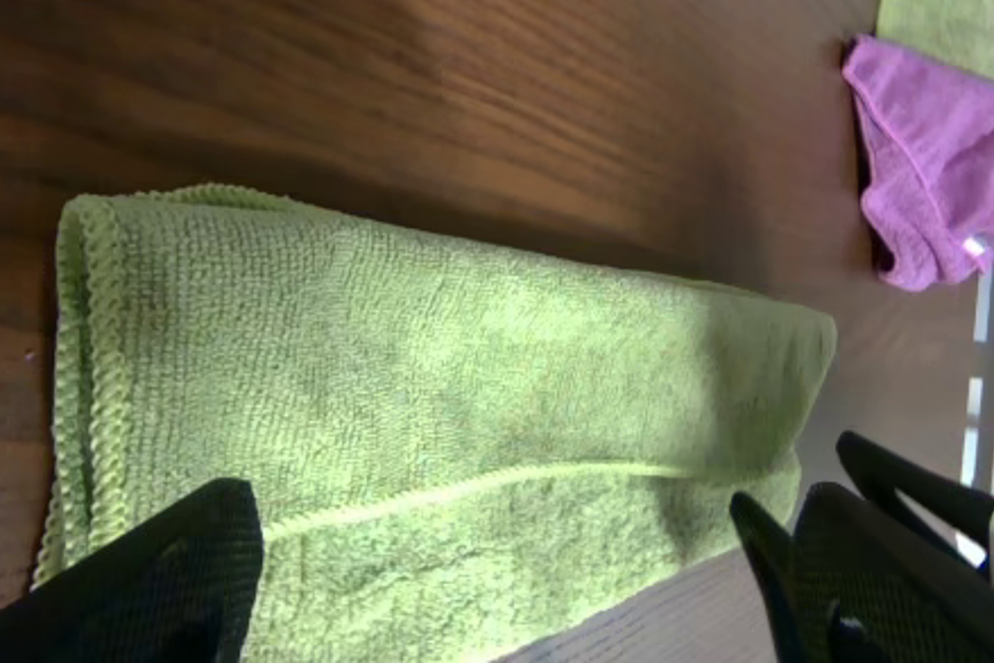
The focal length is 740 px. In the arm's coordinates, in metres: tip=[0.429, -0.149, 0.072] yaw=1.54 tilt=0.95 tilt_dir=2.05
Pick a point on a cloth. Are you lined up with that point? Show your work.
Cloth: at (497, 412)
Spot straight below the gripper: (236, 422)
Offset right in the picture ≈ 0.075 m
Offset up in the picture ≈ -0.013 m
Picture right, in the arm's axes = (cos(yaw), sin(yaw)) = (cos(1.54), sin(1.54)) = (0.031, 1.000)
Picture up, in the arm's axes = (-sin(yaw), cos(yaw)) = (-1.000, 0.031)
Move = offset right × picture right + offset up × picture up = 0.075 × (0.031, 1.000) + (-0.013) × (-1.000, 0.031) = (0.015, 0.075) m
Goal = tip + move = (0.429, -0.149) + (0.015, 0.075) = (0.444, -0.074) m
Distance to move = √(0.015² + 0.075²) = 0.076 m
Lined up (within 0.02 m)? 0.076 ≥ 0.02, so no
